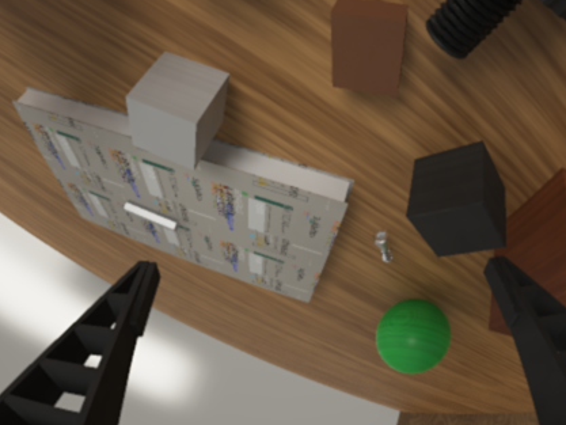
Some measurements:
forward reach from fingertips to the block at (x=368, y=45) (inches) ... 2.0
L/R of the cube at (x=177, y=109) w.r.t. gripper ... left
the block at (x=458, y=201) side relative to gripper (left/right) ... right
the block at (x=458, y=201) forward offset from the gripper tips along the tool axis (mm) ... 38
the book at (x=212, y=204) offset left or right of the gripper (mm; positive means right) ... -55
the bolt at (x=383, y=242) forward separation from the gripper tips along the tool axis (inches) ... 3.5
